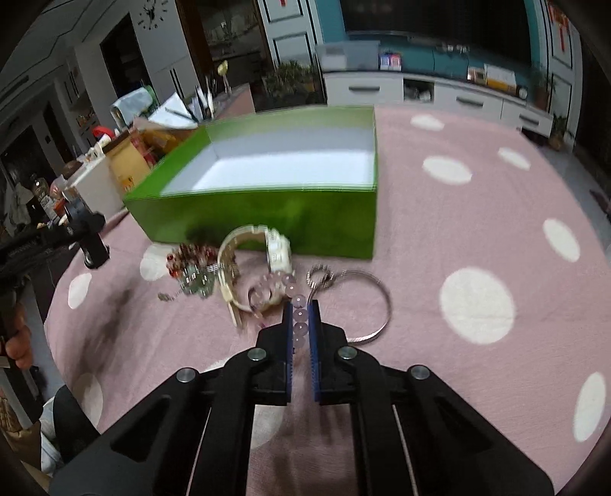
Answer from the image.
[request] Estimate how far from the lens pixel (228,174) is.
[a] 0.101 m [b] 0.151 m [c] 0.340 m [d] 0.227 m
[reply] [c]
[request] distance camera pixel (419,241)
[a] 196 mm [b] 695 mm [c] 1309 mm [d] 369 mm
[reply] [a]
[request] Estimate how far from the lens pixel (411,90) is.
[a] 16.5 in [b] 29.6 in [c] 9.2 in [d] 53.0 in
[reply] [d]
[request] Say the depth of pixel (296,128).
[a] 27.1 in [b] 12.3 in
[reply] [b]
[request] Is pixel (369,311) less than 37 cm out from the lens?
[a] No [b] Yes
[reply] [b]
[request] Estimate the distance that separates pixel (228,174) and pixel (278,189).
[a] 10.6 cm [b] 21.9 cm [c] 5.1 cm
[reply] [b]
